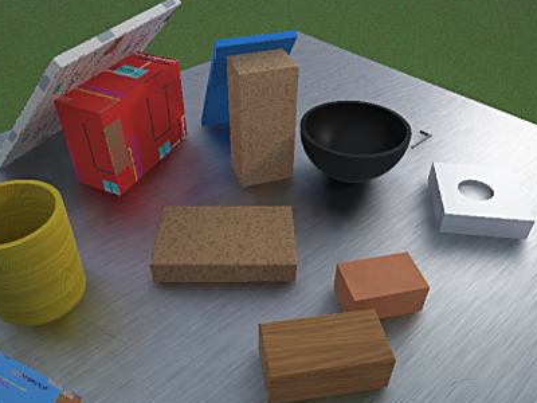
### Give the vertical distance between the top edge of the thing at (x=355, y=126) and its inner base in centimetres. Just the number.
5

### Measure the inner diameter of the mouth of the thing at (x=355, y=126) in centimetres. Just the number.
10

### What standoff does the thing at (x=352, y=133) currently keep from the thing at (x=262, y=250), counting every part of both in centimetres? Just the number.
5

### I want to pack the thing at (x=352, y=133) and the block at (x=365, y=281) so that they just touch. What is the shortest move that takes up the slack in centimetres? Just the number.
10

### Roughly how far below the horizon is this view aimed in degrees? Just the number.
39

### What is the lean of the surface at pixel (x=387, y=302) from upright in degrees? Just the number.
0

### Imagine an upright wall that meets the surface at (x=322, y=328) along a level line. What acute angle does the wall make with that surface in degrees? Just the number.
90

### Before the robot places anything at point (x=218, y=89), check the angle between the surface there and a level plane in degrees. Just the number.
53

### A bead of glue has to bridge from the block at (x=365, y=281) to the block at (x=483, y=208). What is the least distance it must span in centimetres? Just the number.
7

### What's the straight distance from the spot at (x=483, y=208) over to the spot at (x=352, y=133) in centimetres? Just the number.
16

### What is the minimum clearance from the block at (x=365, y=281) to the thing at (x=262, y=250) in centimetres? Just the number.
3

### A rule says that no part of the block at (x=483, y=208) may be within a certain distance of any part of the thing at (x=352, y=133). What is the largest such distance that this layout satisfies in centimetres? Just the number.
3

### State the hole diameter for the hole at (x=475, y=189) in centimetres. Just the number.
3

